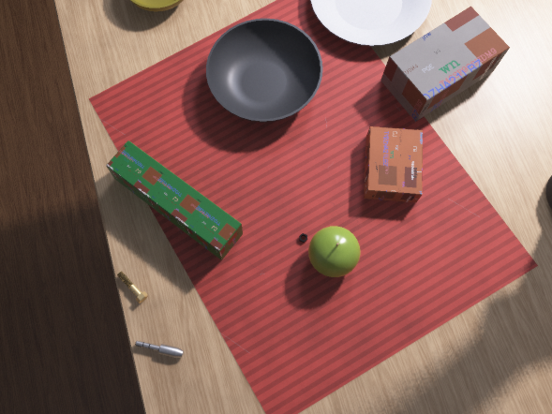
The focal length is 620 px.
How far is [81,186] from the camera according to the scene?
1573 millimetres

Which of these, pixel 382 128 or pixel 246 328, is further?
pixel 382 128

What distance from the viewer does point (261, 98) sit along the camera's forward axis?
2.672 feet

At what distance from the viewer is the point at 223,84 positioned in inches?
31.92

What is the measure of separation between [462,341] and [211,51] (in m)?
0.47

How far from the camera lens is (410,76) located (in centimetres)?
76.6

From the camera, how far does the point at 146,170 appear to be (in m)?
0.73

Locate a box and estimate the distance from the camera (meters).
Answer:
(394, 164), 0.761 meters

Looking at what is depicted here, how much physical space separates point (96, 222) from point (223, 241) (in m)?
0.93

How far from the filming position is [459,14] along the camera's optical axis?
794 mm

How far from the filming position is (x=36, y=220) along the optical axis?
60.74 inches

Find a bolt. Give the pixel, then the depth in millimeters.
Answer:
(133, 288), 729 millimeters

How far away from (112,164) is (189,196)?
10.3 centimetres

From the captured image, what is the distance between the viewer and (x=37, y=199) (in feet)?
5.12

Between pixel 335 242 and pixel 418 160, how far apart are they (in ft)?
0.50

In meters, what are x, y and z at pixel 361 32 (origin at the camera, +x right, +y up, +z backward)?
(0.115, 0.236, -0.843)

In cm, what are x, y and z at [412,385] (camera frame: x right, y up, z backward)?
(15.4, -20.2, -71.4)

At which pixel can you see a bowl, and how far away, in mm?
(264,69), 828 mm
